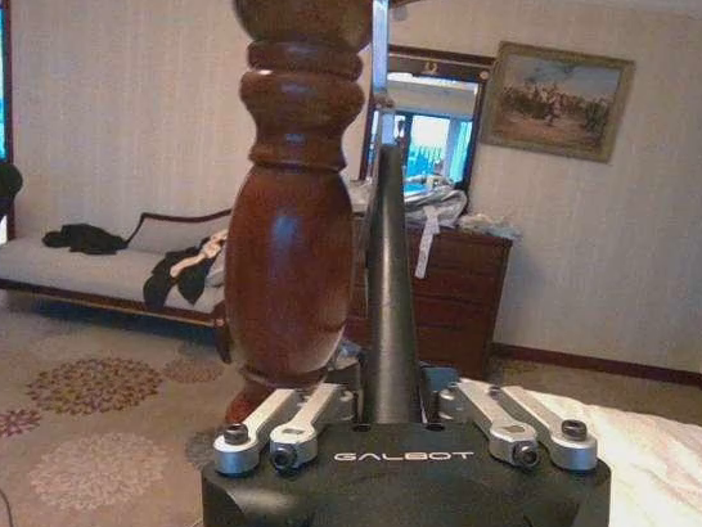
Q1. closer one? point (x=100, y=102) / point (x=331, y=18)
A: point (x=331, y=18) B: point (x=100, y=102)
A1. A

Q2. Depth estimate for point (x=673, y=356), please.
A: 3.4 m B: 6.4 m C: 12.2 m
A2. A

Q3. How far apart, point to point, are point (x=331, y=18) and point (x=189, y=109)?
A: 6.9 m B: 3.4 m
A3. B

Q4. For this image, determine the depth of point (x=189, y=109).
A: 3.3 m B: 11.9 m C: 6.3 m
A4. A

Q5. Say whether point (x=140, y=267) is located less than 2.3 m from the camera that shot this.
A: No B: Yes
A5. A

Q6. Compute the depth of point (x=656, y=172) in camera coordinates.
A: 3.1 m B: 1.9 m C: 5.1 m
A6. A

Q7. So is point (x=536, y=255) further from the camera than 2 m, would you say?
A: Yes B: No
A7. A

